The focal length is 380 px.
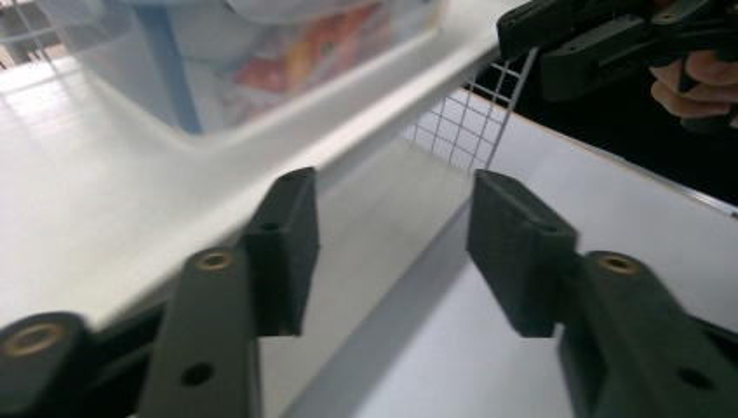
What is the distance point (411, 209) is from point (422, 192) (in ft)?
0.098

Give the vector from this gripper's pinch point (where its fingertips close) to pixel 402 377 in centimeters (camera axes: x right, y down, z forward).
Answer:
(1.6, 12.8, 18.0)

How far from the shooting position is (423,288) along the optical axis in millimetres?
344

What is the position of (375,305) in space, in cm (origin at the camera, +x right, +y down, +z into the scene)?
(0.5, 8.1, 31.8)

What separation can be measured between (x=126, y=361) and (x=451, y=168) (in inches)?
16.20

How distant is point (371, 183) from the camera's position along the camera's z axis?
41.3 centimetres

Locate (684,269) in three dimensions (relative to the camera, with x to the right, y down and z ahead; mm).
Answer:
(326, 62, 387)

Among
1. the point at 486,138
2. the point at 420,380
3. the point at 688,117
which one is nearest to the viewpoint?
the point at 688,117

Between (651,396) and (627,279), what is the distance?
2.6cm

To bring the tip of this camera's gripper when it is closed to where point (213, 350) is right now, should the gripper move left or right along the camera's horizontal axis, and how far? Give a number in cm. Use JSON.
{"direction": "left", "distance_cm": 3.2}

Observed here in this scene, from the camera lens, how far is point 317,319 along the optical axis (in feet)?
0.994

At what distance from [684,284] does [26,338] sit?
19.16 inches

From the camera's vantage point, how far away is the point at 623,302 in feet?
0.203

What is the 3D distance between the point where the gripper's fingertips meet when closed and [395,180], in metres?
0.310

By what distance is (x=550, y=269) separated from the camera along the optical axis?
78 millimetres

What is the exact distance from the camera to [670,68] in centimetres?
21.2

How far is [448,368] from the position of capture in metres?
0.299

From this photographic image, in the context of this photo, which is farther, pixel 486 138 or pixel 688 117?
pixel 486 138

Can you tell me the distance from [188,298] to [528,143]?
1.702 ft

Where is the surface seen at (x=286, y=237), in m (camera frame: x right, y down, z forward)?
(-0.017, 0.006, 0.077)

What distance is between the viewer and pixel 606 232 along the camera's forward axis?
411mm

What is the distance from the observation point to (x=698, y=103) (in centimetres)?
21.4

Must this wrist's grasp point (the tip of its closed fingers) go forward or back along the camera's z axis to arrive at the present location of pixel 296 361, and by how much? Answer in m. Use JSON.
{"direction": "forward", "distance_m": 0.167}

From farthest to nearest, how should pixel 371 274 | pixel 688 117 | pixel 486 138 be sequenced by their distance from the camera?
pixel 486 138, pixel 371 274, pixel 688 117

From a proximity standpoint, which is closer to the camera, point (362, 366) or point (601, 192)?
point (362, 366)

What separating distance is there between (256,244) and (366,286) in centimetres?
25.7

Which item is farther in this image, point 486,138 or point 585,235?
point 486,138
